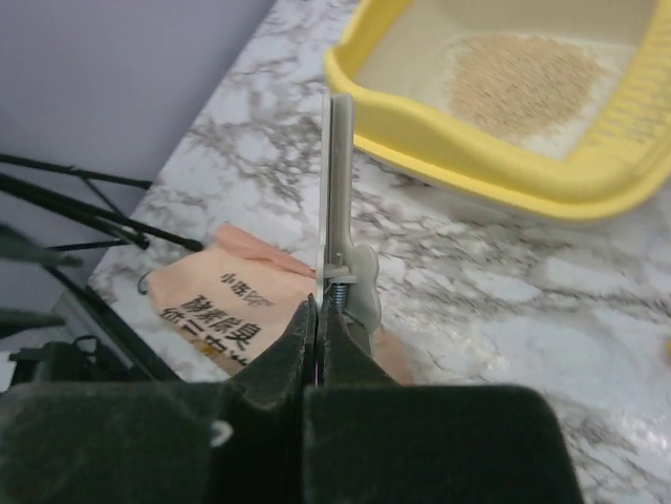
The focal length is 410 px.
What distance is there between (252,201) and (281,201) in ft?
0.19

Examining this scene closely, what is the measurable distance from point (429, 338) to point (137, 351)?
449 millimetres

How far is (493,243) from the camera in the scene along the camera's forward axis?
0.44 m

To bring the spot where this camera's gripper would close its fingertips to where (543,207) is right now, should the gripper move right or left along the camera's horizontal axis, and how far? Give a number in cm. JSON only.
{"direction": "right", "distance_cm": 17.8}

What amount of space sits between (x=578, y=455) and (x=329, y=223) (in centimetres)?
31.7

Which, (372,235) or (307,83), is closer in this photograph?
(372,235)

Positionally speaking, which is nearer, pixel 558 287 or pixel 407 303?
pixel 558 287

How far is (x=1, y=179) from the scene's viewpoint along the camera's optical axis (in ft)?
1.65

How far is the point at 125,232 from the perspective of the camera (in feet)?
2.23

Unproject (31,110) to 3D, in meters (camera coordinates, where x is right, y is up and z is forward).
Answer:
(-0.480, 0.224, 0.637)

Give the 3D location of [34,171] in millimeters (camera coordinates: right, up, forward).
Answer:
(-496, 134, 663)

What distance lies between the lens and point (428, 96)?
559 mm

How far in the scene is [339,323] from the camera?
11.7 cm

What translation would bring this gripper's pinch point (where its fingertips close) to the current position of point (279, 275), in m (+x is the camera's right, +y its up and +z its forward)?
(-0.047, 0.001, 0.220)

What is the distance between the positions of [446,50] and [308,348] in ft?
1.94

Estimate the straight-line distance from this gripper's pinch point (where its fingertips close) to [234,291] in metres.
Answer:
0.23

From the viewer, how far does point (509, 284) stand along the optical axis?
41.3 centimetres

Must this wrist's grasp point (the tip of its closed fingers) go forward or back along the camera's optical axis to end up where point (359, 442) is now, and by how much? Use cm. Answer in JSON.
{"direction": "back", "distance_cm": 11.8}

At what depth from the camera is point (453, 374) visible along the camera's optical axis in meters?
0.40

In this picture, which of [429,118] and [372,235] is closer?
[429,118]

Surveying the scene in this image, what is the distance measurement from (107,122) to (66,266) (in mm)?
600

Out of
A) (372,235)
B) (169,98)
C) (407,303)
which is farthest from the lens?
(169,98)

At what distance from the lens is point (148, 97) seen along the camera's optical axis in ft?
2.48

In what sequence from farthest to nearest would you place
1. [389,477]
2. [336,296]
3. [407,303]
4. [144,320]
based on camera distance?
[144,320] > [407,303] > [336,296] > [389,477]

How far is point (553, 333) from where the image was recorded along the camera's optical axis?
377mm

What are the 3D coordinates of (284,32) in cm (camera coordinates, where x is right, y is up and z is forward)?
(-10.3, 42.8, 78.8)

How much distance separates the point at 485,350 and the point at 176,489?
407 mm
